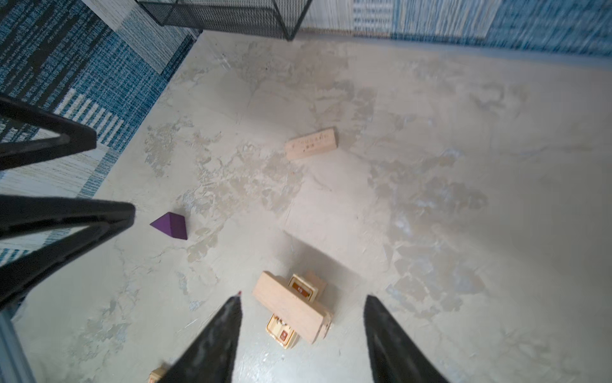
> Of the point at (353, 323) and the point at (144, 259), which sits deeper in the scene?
The point at (144, 259)
